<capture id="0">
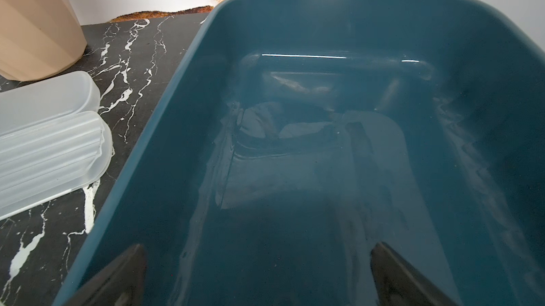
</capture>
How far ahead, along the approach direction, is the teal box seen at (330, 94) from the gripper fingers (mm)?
160 mm

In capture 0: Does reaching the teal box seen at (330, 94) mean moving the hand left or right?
right

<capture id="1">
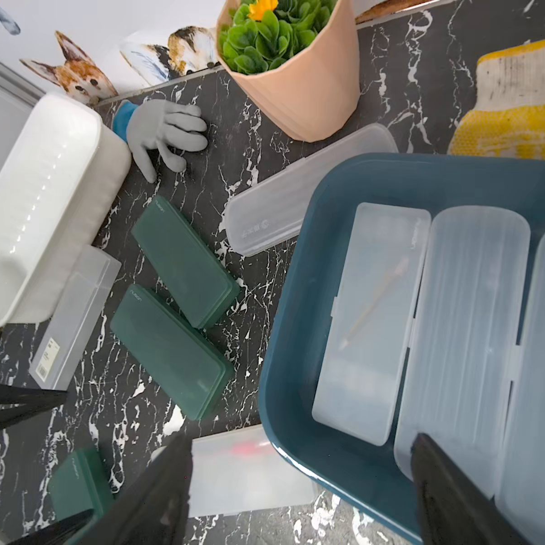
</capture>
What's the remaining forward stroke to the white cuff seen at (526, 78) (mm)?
272 mm

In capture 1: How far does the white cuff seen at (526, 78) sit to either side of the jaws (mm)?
right: 208 mm

